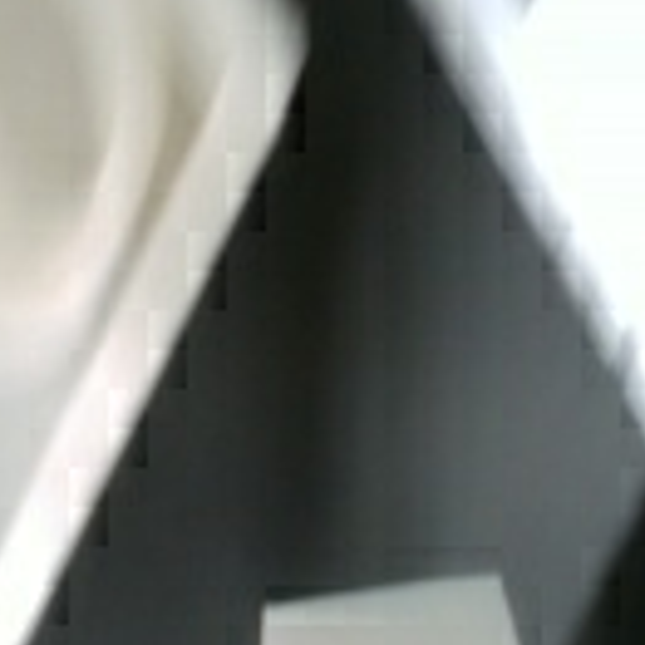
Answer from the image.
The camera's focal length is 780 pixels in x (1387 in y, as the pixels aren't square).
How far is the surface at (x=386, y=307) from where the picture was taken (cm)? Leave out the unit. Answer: 13.6
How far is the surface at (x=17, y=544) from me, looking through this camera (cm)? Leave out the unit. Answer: 14.2
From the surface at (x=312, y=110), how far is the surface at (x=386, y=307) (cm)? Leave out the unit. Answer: 2.3
